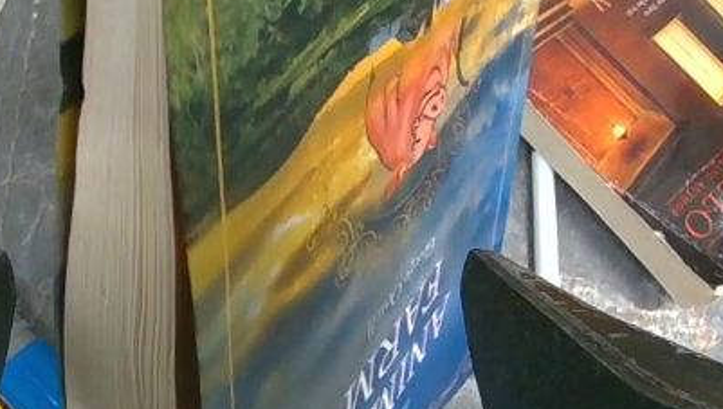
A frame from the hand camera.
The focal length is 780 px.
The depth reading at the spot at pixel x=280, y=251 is 11.3 cm.
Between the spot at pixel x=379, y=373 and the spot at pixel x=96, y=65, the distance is 10.5 cm.
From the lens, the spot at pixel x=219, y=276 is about 10.0 cm away.
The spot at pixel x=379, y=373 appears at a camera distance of 16.9 cm.
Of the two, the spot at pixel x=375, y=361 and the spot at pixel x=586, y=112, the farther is the spot at pixel x=586, y=112.
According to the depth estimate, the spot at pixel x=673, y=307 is 36.4 cm from the camera.
